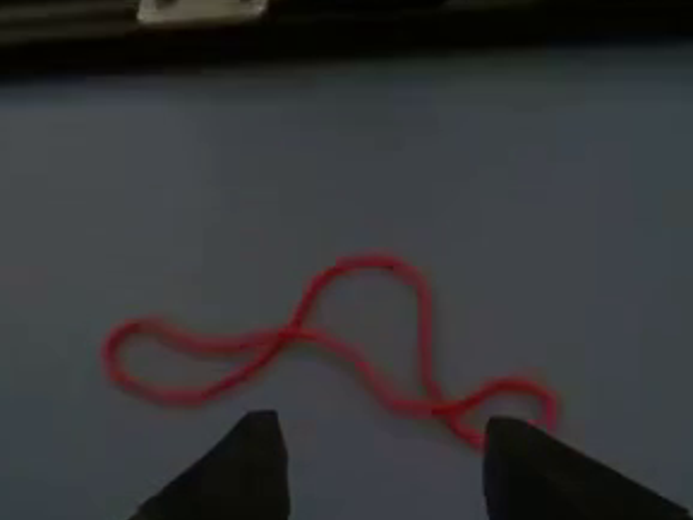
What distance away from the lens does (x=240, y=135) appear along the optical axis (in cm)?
27.5

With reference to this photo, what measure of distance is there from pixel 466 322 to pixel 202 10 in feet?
0.507

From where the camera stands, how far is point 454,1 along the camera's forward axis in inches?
11.16

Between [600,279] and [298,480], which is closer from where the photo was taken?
[298,480]

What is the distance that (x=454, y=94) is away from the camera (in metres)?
0.275

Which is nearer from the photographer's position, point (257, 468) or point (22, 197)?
point (257, 468)

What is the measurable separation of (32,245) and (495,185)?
0.152 metres

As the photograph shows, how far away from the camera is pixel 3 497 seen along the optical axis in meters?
0.198

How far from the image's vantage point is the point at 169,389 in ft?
0.701

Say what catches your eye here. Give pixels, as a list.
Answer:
- red rubber band (341, 351)

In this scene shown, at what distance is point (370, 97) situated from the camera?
280 millimetres

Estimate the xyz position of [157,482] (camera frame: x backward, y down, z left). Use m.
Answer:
(-0.196, 0.058, 0.049)

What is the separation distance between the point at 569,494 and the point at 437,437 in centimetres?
11.9

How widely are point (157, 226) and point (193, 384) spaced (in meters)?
0.063

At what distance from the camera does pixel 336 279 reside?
23.1cm

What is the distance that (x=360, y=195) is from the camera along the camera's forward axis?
0.251 meters

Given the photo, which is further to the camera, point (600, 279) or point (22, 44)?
point (22, 44)

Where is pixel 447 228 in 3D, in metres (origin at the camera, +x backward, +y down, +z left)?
(-0.238, -0.009, -0.030)
